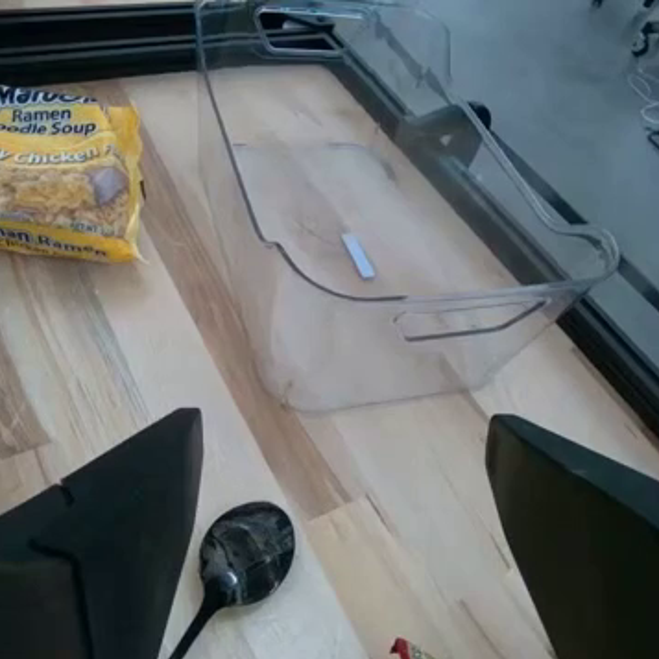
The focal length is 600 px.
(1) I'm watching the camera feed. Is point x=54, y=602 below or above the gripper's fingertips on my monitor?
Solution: below
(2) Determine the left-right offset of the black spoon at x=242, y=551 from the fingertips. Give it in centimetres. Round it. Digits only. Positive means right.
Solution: -3
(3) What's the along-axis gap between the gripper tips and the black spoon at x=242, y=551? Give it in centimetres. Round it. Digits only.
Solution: 12
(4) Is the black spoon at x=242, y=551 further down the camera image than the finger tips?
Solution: yes
